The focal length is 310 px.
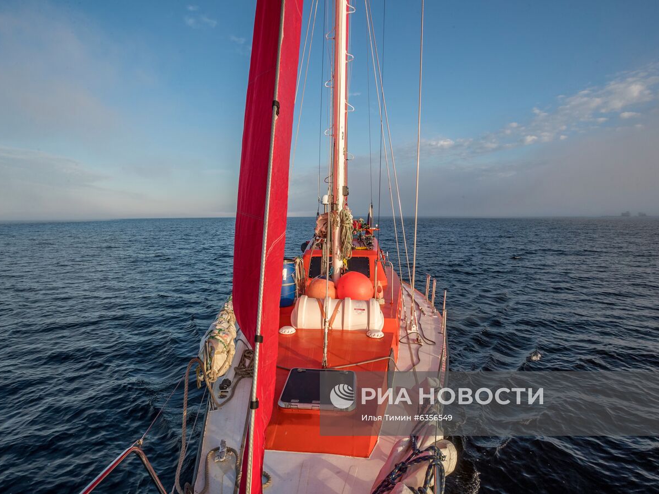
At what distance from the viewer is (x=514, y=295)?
2050cm

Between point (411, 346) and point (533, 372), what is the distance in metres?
5.54

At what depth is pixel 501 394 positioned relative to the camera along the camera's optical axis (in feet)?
31.9

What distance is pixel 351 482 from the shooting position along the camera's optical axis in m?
4.32

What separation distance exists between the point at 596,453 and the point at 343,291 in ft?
23.1

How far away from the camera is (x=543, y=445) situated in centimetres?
760

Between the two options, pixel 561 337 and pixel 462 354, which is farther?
pixel 561 337

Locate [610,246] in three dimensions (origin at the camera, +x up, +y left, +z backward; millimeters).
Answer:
(66, -42354, -48294)

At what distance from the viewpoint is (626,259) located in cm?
3578

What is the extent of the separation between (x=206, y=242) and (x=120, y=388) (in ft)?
170

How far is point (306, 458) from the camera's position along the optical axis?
15.0ft

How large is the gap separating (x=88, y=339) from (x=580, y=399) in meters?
18.7

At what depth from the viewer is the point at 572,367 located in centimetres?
1138

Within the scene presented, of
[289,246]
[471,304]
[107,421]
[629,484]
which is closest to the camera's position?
[629,484]

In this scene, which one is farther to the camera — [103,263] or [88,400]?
[103,263]

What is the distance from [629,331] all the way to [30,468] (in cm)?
2229

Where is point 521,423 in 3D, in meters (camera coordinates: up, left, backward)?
(-4.64, -5.02, -8.31)

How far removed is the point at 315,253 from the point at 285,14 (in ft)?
27.1

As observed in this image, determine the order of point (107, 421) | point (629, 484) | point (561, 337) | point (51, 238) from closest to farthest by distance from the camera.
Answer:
point (629, 484)
point (107, 421)
point (561, 337)
point (51, 238)

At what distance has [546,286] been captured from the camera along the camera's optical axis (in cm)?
2316

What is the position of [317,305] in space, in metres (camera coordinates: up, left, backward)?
(-1.37, 0.30, -7.19)

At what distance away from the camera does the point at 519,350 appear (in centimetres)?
1262

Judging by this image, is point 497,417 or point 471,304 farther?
point 471,304
